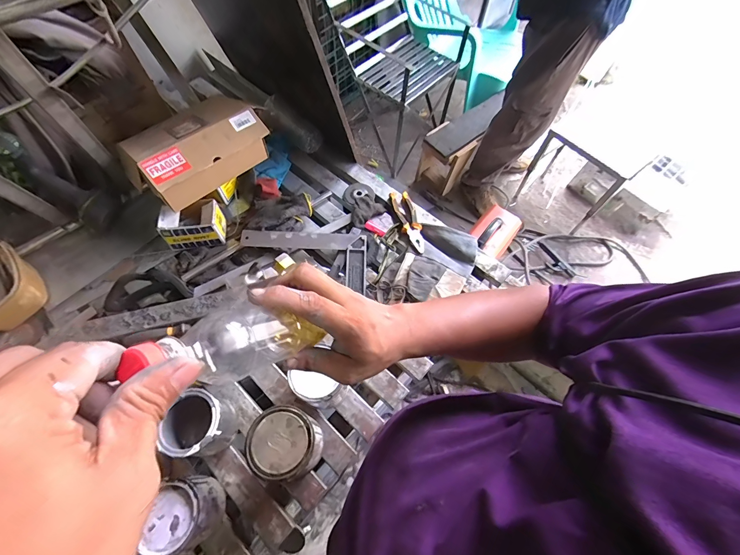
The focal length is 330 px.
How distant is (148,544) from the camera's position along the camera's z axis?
47.7 centimetres

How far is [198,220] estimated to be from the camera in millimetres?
796

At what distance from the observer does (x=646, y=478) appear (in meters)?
0.179

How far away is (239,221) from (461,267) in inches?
21.87

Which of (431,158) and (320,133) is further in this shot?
(431,158)

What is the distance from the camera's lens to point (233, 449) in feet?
2.051

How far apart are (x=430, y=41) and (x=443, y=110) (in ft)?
1.078

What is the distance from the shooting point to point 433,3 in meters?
1.598

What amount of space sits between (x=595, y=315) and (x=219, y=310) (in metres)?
0.651

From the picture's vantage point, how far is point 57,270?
790mm

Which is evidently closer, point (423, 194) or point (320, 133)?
point (320, 133)

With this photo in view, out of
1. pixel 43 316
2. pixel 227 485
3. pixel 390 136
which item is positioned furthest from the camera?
pixel 390 136

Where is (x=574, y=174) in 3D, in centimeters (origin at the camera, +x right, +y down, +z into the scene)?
(101.7, -51.2, 166.1)

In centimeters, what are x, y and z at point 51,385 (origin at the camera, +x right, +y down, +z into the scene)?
(-12.4, 4.2, 13.0)

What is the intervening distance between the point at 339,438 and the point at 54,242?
0.814 meters

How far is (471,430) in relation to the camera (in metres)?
0.371

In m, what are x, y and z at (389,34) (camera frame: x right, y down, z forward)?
(0.096, -1.178, 1.619)

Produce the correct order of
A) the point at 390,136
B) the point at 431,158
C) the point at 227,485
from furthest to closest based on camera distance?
the point at 390,136 > the point at 431,158 > the point at 227,485

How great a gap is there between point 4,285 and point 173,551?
25.82 inches

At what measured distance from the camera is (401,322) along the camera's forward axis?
0.363 metres

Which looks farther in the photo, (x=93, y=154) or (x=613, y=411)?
(x=93, y=154)

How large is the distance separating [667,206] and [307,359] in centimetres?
176.1

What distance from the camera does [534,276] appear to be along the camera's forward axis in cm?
140.4
